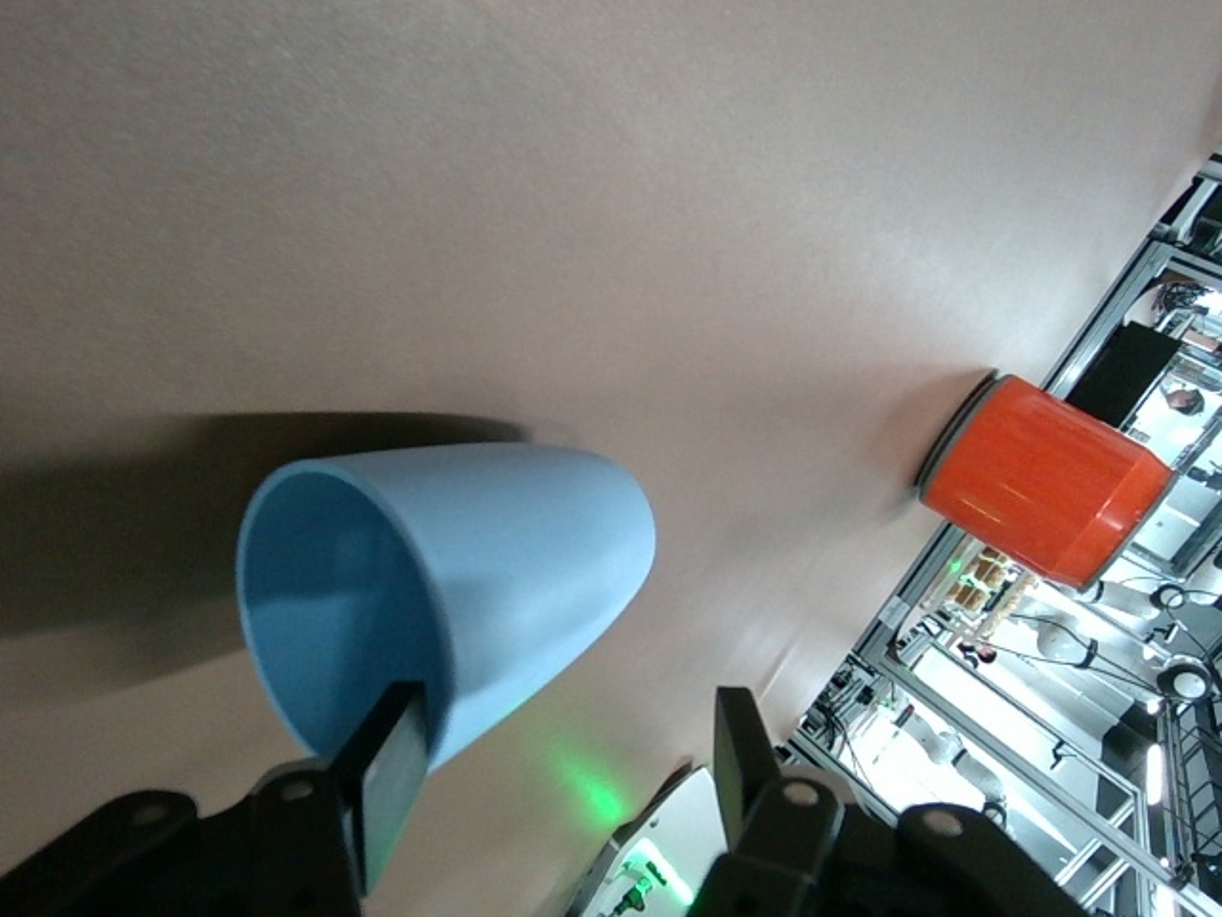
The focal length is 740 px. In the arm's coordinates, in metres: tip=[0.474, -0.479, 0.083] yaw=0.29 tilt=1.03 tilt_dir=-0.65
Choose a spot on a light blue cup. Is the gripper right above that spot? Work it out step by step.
Light blue cup: pixel (451, 568)
Spot straight below the gripper: (514, 688)
Offset right in the image ≈ -0.001 m
Offset up in the image ≈ 0.040 m
Image right, in the arm's axes = (cos(yaw), sin(yaw)) = (cos(0.29), sin(0.29)) = (0.958, 0.286)
Image up, in the arm's axes = (-sin(yaw), cos(yaw)) = (-0.286, 0.958)
Move = offset right · image right + offset up · image up = -0.001 · (0.958, 0.286) + 0.040 · (-0.286, 0.958) = (-0.012, 0.038) m
Target = tip + move = (0.474, -0.479) + (-0.012, 0.038) = (0.462, -0.441) m
Length of the move = √((-0.012)² + 0.038²) = 0.040 m
Lined up (within 0.02 m)? 0.040 ≥ 0.02, so no
